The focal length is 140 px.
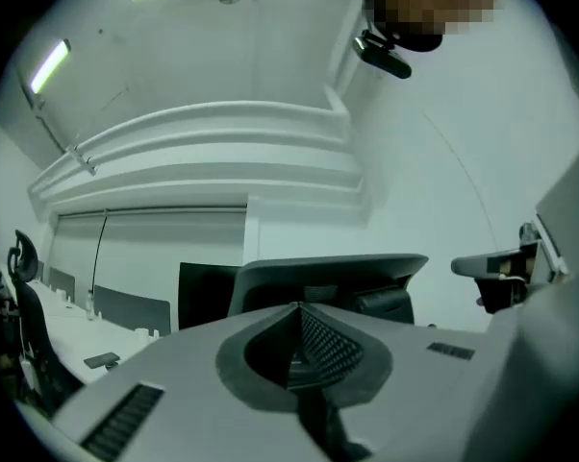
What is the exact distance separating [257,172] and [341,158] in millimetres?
740

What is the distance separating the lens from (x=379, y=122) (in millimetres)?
1014

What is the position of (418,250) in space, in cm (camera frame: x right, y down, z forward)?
(82.2, 12.4, 73.0)

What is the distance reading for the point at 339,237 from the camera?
111.9cm

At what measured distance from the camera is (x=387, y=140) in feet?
3.15

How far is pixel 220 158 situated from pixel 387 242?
139.6 centimetres

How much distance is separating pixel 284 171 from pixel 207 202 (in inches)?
26.02

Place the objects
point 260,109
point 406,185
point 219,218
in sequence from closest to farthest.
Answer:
point 260,109, point 406,185, point 219,218

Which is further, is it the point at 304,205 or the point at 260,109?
the point at 304,205

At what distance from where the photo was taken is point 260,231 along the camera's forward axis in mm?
1030

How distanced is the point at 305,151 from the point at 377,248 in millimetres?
991

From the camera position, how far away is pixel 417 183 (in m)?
0.73

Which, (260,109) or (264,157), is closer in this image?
(260,109)

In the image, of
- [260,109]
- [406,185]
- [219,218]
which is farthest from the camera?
[219,218]

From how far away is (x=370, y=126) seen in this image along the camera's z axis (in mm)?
1129

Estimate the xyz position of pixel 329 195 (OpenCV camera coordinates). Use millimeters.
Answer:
(338, -303, 1184)

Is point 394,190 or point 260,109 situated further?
point 394,190

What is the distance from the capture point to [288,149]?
1.06m

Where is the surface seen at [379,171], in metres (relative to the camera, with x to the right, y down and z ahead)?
(0.770, -0.517, 1.070)

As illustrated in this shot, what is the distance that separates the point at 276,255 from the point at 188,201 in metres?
0.84

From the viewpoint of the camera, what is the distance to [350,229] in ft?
3.78

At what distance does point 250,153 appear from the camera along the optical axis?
1.00 metres

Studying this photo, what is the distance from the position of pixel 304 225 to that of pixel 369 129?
119.0 centimetres
